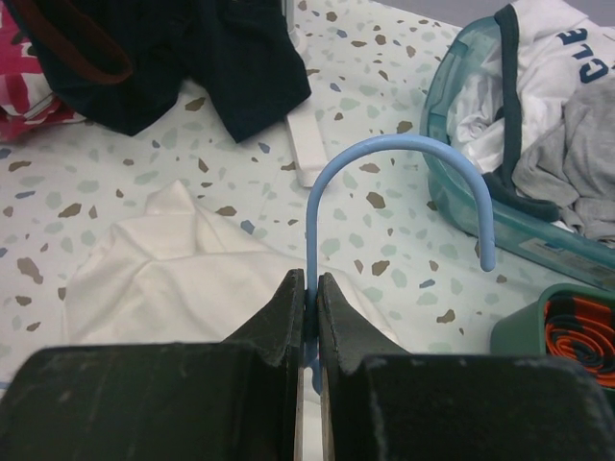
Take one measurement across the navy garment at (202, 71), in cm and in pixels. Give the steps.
Physical size ≈ 21.5 cm
Edge pixels: (43, 71), (305, 71)
Size in the image = 305 − 43 = 262 px
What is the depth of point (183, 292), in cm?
28.1
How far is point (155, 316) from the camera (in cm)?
27.9
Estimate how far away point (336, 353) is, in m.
0.072
